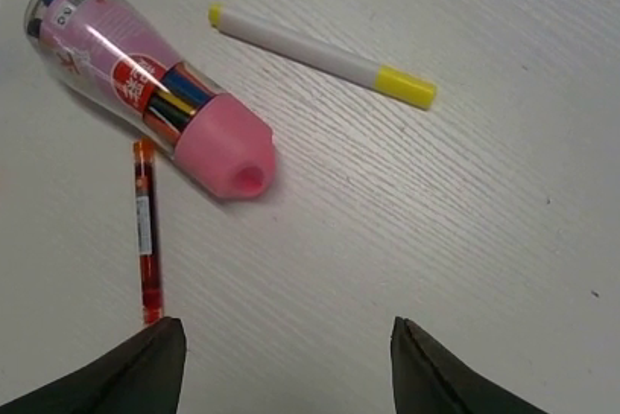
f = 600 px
**Question:** For the next grasp on the red pen, shift left or shift right?
**Answer:** Left

**Question:** How far in front of the end effector tip, along its axis, is the red pen? (Unit: cm) A rough figure will do.
**Answer:** Approx. 12 centimetres

**Question:** left/right distance from the fingertips to the pink cylinder
(Unit: cm) A rough figure will do.
**Answer:** 7 centimetres to the left

